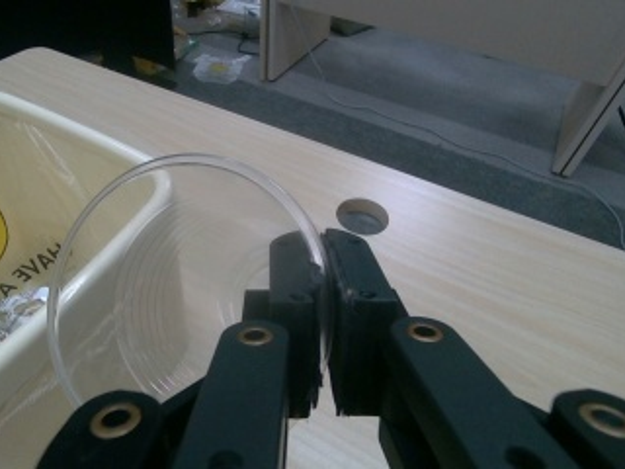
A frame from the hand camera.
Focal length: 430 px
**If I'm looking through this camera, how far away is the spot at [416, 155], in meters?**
Roughly 1.559 m.

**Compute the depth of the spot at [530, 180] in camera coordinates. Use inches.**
I'd say 60.2 in.

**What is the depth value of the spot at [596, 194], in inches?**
I'd say 59.6 in.

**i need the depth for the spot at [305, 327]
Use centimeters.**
Close to 7.9 cm.

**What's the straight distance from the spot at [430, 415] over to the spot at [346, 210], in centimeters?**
approx 37.3 cm

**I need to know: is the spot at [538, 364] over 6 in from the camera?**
yes

